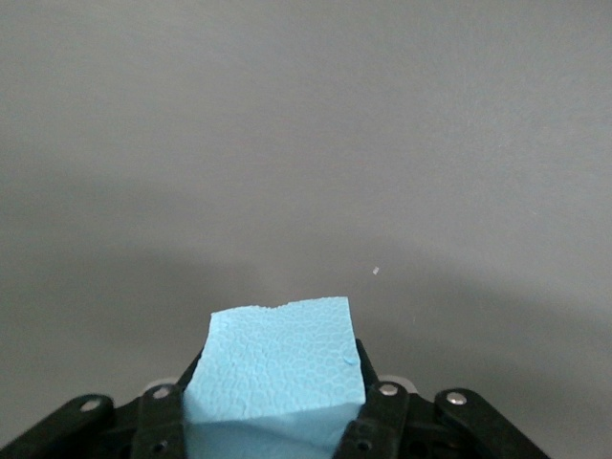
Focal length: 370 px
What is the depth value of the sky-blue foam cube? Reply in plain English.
Depth: 120 mm.
